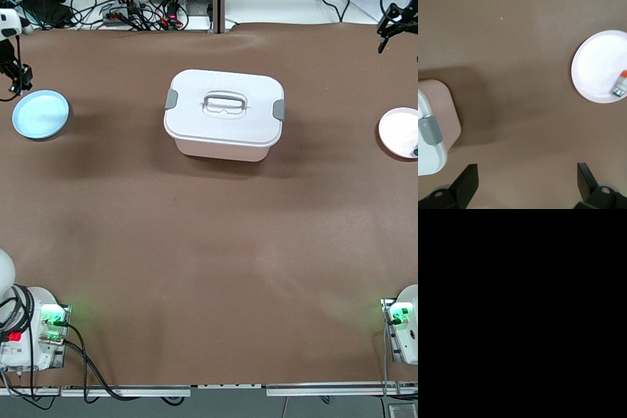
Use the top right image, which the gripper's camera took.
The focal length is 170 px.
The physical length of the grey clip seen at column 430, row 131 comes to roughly 67 millimeters.
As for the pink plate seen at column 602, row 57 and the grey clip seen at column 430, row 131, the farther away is the pink plate.
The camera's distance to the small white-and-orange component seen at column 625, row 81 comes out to 422 millimeters.
